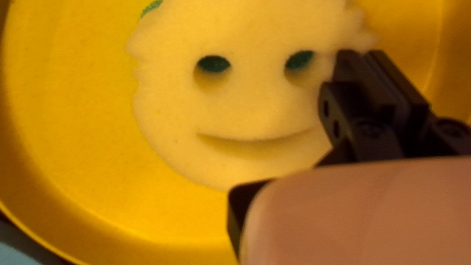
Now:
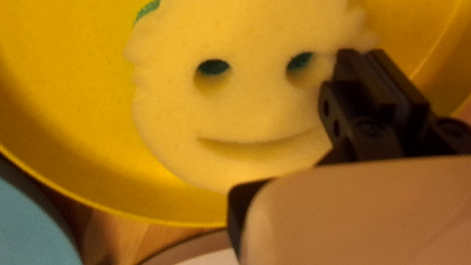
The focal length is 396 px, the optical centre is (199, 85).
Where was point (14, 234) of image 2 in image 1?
out of view
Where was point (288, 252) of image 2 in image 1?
on the gripper
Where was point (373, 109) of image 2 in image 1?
on the gripper
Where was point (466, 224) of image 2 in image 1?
on the gripper
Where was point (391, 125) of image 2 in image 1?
on the gripper
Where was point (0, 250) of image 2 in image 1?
out of view
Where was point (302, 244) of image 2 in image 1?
on the gripper
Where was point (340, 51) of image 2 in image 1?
on the gripper
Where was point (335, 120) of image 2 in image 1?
on the gripper
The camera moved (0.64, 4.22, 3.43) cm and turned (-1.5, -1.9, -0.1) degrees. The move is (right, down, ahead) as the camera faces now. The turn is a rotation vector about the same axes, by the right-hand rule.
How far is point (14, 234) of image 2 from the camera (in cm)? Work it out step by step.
Match in image 1: out of view, so can't triangulate
Depth by eye: about 23.1 cm
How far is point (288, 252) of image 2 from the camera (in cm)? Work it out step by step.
Match in image 1: it moves with the camera, so can't triangulate
Depth by eye: about 6.5 cm
